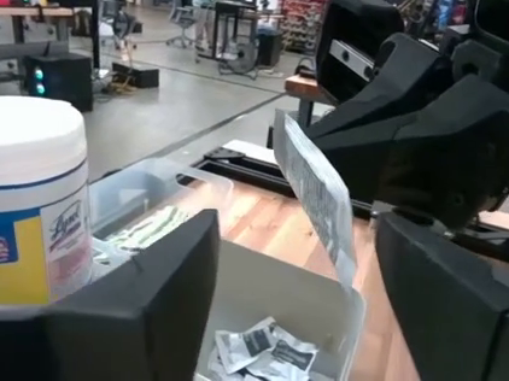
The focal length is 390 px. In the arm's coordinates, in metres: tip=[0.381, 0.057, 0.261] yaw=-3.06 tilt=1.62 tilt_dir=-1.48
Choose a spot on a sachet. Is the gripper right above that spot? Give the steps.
Sachet: at (316, 193)
Where the gripper would land: (303, 235)
Offset right in the picture ≈ 0.002 m
Offset up in the picture ≈ 0.001 m
Picture right, in the arm's axes = (cos(yaw), sin(yaw)) = (cos(-3.06), sin(-3.06)) = (-0.997, -0.082)
Picture up, in the arm's axes = (-sin(yaw), cos(yaw)) = (0.082, -0.997)
Move = offset right * picture right + offset up * picture up = 0.002 * (-0.997, -0.082) + 0.001 * (0.082, -0.997) = (-0.002, -0.001) m
Target = tip + move = (0.381, 0.057) + (-0.002, -0.001) = (0.379, 0.056) m
Length of the move = sqrt((-0.002)^2 + (-0.001)^2) = 0.002 m
Lined up (within 0.02 m)? 0.002 < 0.02, so yes
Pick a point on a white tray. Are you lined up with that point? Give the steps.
White tray: at (278, 308)
Where the gripper would land: (303, 235)
Offset right in the picture ≈ 0.031 m (as if seen from straight overhead; perspective puts the point's pixel left of the landing spot)
Offset up in the picture ≈ 0.227 m (as if seen from straight overhead; perspective puts the point's pixel below the landing spot)
Picture right, in the arm's axes = (cos(yaw), sin(yaw)) = (cos(-3.06), sin(-3.06)) = (-0.997, -0.082)
Picture up, in the arm's axes = (-sin(yaw), cos(yaw)) = (0.082, -0.997)
Move = offset right * picture right + offset up * picture up = 0.031 * (-0.997, -0.082) + 0.227 * (0.082, -0.997) = (-0.012, -0.229) m
Target = tip + move = (0.381, 0.057) + (-0.012, -0.229) = (0.369, -0.172) m
Length of the move = sqrt((-0.012)^2 + (-0.229)^2) = 0.229 m
Lined up (within 0.02 m)? 0.229 >= 0.02, so no
